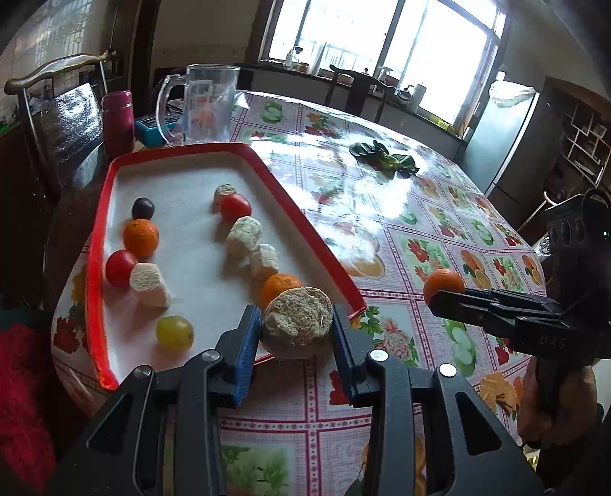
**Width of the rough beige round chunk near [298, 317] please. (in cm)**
3.1 centimeters

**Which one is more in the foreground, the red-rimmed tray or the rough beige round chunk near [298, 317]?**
the rough beige round chunk

